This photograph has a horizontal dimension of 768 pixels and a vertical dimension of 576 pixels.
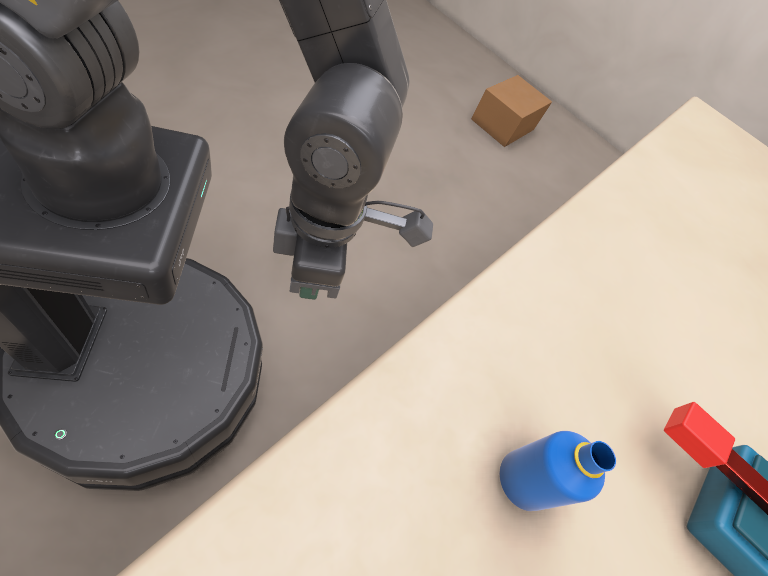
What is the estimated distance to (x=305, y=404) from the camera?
50.58 inches

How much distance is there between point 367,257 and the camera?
1632 millimetres

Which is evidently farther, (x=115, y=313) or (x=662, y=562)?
(x=115, y=313)

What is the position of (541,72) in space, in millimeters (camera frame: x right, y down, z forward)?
(944, -1292, 2604)

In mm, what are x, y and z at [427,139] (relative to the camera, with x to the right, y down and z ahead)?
(211, -719, 2104)

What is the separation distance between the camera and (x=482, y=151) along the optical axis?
216.9 cm

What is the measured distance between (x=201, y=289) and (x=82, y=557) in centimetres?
65.2

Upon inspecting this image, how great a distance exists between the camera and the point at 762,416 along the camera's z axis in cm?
65.3

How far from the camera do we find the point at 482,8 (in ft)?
8.723

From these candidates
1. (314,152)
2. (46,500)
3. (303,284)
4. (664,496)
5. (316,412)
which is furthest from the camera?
(46,500)

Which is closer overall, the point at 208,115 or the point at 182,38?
the point at 208,115

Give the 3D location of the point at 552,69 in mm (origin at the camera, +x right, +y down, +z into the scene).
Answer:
(990, -1284, 2553)

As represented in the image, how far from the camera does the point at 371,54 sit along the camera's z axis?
32.2cm

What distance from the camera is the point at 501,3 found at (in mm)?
2567

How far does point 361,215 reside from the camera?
39.8cm

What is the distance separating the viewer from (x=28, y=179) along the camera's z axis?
0.486m

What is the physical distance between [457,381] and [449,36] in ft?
9.042

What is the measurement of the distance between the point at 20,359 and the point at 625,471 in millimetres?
1074

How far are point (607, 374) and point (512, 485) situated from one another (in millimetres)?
249

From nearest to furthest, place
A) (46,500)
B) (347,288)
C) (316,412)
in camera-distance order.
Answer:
(316,412)
(46,500)
(347,288)

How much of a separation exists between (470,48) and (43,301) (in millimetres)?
2700

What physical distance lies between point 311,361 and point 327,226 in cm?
103.3
